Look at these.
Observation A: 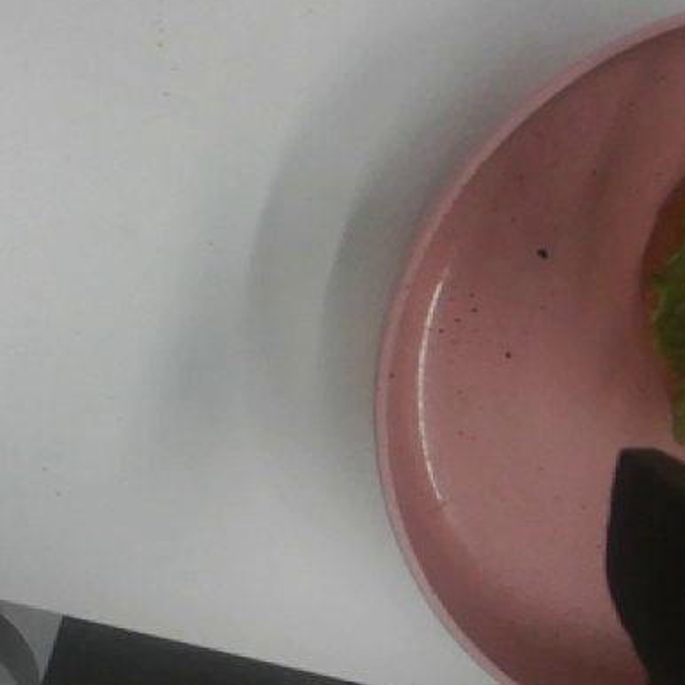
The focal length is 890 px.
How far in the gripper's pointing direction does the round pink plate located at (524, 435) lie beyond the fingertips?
about 12.1 centimetres
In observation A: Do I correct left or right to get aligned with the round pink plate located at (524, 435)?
right
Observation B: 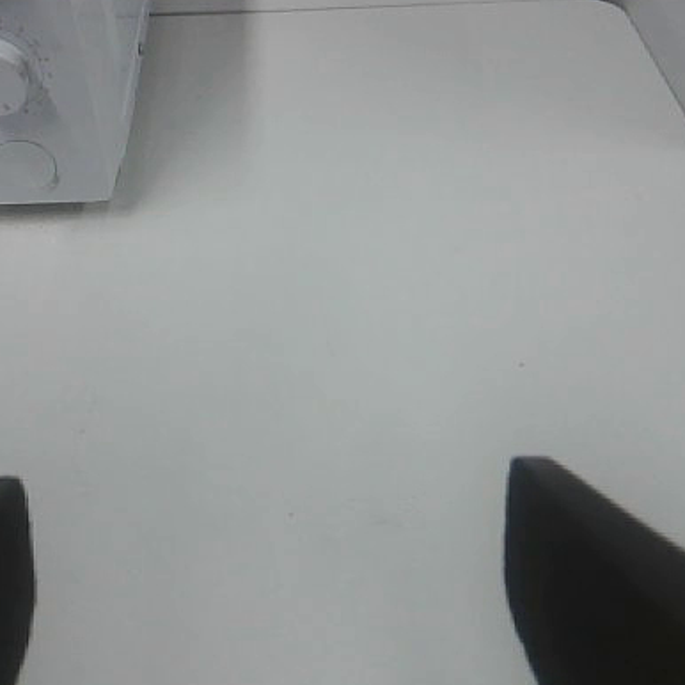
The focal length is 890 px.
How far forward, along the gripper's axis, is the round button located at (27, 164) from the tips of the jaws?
about 38.6 centimetres
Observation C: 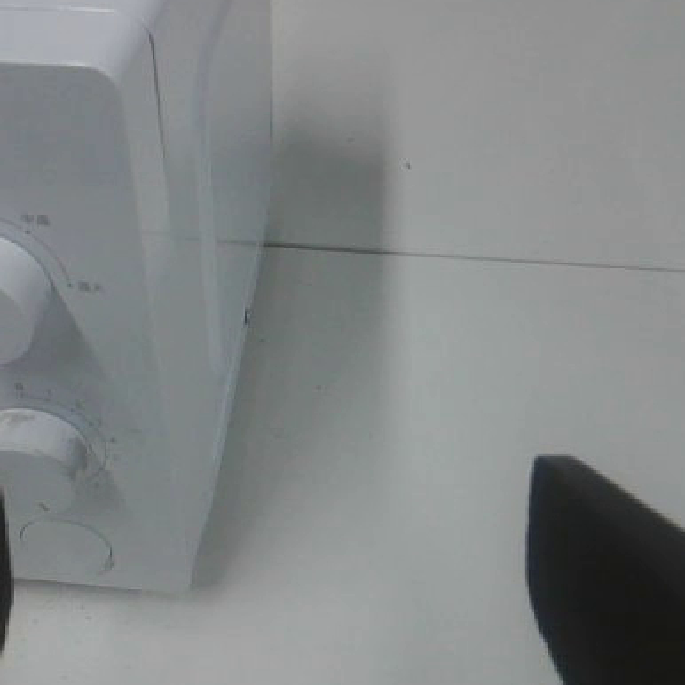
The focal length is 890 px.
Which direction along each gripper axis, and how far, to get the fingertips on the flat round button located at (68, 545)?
6.7 centimetres to the left; 13.7 centimetres down; 18.2 centimetres forward
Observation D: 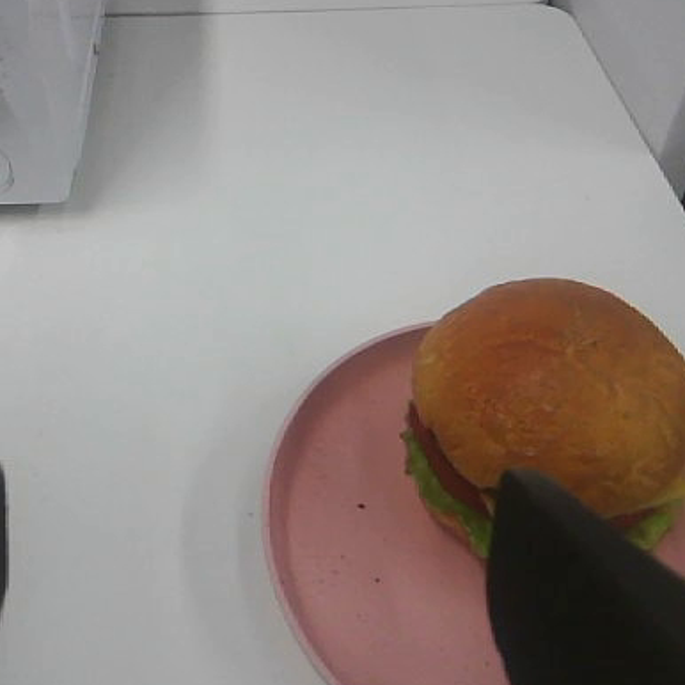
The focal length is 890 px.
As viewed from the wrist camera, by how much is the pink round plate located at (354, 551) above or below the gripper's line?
15.7 centimetres down
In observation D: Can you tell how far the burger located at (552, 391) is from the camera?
about 30.4 centimetres
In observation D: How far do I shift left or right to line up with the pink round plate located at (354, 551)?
4.4 centimetres to the right
